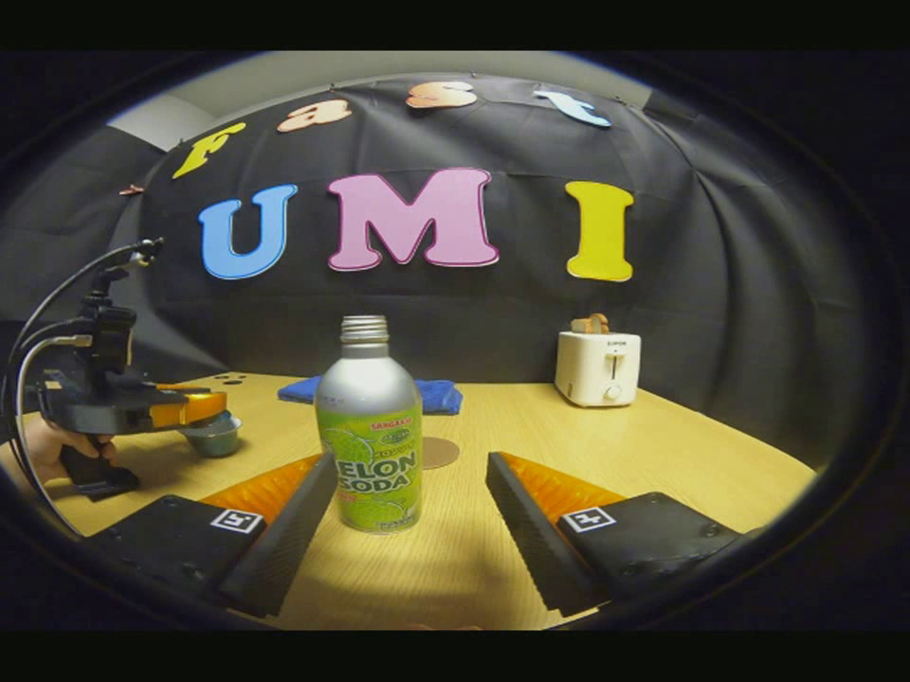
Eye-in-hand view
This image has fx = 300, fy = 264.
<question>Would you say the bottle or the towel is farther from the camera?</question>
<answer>towel</answer>
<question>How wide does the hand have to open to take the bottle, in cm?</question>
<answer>6.6</answer>
